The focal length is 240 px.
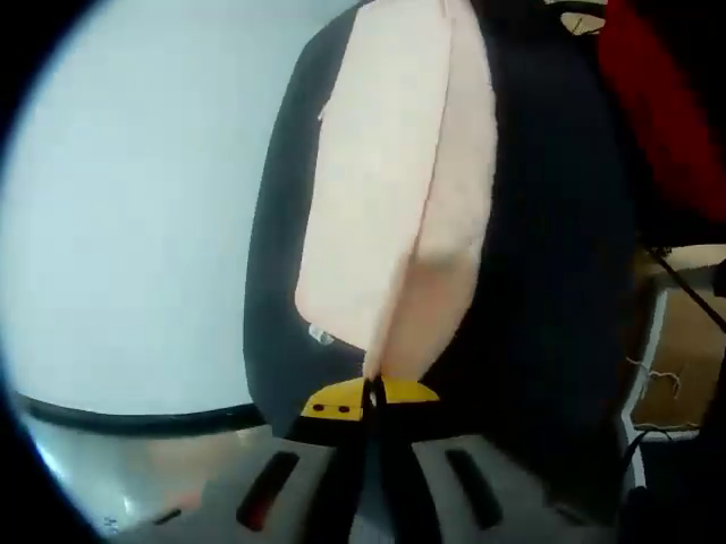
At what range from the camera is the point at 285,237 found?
1.355 feet

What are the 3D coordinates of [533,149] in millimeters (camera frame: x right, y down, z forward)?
(133, -99, 142)

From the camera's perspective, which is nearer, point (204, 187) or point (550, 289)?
point (550, 289)

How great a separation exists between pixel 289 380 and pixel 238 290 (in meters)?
0.31

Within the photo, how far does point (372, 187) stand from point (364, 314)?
141 millimetres

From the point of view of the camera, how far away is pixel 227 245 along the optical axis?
20.83 inches

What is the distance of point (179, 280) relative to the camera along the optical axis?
44.2 centimetres

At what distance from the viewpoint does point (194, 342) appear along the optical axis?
1.553ft

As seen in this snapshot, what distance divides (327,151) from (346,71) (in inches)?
6.94

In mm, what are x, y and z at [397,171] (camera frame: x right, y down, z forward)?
(29, -105, 237)

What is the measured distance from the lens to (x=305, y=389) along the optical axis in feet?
1.15

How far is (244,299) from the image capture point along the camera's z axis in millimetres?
577

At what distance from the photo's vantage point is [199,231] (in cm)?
46.7

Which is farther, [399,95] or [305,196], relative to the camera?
[305,196]

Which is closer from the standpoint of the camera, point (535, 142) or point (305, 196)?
point (535, 142)

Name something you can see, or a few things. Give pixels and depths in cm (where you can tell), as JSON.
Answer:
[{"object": "white desk", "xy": [136, 227]}, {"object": "dark mat", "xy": [545, 283], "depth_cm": 13.9}, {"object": "pale pink towel", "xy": [391, 193], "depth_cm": 24.2}]

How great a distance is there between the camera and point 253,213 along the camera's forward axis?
570mm

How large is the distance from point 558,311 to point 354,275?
0.678ft
